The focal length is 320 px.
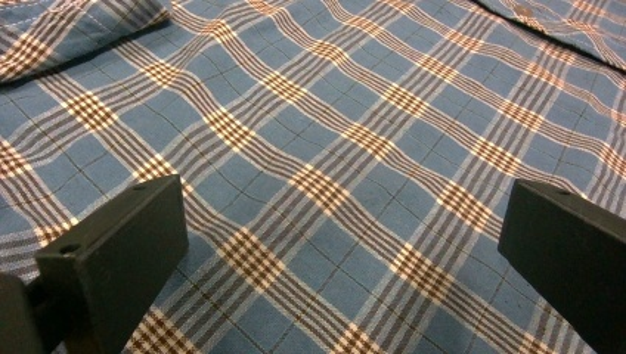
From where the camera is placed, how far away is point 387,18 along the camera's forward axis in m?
0.183

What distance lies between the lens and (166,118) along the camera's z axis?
0.130m

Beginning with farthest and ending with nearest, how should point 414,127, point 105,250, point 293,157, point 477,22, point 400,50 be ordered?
point 477,22, point 400,50, point 414,127, point 293,157, point 105,250

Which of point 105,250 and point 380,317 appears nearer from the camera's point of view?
point 105,250

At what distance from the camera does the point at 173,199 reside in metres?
0.082

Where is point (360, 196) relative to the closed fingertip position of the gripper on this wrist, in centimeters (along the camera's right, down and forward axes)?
(0.9, 0.0, 1.1)

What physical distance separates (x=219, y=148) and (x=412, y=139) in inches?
3.27

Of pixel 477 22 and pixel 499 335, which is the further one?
pixel 477 22

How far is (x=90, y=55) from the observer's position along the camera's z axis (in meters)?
0.146

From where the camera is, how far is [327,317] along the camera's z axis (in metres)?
0.100

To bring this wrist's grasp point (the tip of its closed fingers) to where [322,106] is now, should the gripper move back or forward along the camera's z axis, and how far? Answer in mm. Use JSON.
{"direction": "forward", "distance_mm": 28}

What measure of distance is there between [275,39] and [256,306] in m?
0.128

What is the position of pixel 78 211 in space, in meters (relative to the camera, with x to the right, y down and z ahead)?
(-0.078, 0.012, 0.106)

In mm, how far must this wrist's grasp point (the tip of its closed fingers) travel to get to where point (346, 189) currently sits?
12

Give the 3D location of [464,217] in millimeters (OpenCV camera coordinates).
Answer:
(60, 16, 127)

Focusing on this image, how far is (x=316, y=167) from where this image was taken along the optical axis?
0.126 meters

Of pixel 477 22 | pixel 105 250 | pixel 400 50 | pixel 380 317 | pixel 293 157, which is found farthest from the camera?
pixel 477 22

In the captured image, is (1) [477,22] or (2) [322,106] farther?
(1) [477,22]

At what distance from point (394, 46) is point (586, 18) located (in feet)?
0.452

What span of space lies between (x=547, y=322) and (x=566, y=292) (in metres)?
0.047

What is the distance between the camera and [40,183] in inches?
4.35

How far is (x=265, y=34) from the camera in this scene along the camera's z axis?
0.165 m

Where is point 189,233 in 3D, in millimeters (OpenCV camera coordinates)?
(-41, 19, 107)

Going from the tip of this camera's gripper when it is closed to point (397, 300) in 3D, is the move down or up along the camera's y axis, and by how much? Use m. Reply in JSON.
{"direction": "down", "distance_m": 0.034}

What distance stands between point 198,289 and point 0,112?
108mm

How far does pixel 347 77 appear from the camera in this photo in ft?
0.506

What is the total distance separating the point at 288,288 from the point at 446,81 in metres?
0.131
